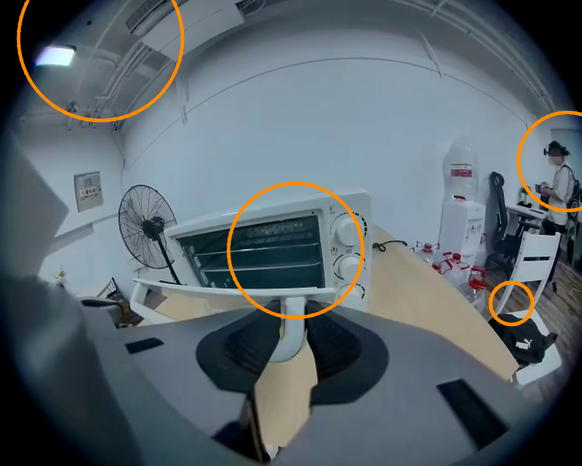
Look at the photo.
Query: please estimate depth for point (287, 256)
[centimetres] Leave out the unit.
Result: 26.9
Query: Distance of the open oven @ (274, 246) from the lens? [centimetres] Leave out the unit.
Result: 26.7
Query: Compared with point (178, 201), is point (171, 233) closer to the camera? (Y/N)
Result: Y
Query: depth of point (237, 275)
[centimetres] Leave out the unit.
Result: 30.3
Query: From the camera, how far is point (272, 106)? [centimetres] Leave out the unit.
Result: 84.9
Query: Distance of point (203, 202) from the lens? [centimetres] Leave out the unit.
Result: 115.2
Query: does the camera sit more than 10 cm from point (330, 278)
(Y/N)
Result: Y
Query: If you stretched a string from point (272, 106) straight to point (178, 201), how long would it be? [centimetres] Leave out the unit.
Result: 128.2
